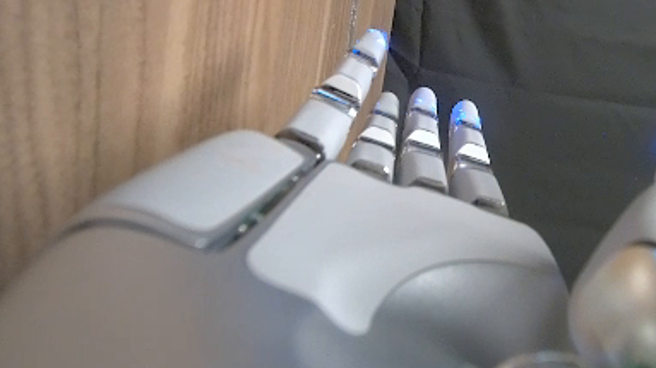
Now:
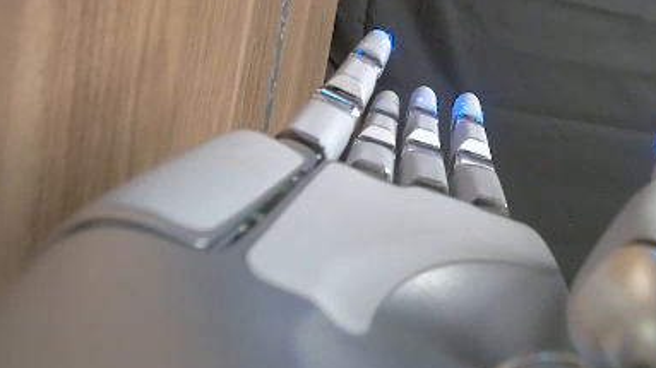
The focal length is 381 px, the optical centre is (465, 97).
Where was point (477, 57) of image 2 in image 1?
[531, 43]
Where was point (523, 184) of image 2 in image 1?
[583, 174]
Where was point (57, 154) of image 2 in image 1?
[194, 118]
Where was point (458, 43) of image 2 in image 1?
[513, 29]
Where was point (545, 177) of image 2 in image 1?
[605, 163]
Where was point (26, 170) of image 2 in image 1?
[174, 129]
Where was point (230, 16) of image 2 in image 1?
[314, 1]
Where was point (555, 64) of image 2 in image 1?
[615, 47]
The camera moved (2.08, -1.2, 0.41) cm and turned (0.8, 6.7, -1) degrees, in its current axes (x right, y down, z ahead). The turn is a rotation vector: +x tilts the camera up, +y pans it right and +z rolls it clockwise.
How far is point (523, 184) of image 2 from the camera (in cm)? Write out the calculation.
Same point in image 1: (583, 174)
Lens distortion: small, but non-square pixels can throw off triangulation
Depth ≈ 70.4 cm
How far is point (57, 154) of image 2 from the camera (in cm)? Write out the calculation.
Same point in image 1: (194, 118)
Lens distortion: small
Without the rotation = (194, 118) rotated by (-0.8, -6.7, 1) degrees = (120, 120)
Disparity in x = 120 - 57 = 63 px
Pixels from centre = 120 - 465 = -345 px
Depth = (focal length × move right - pixels from centre × move ahead) / disparity = (381 × 2.08 - (-345) × 0.41) / 63 = (792.48 - (-141.45)) / 63 = 933.93 / 63 = 14.8 cm
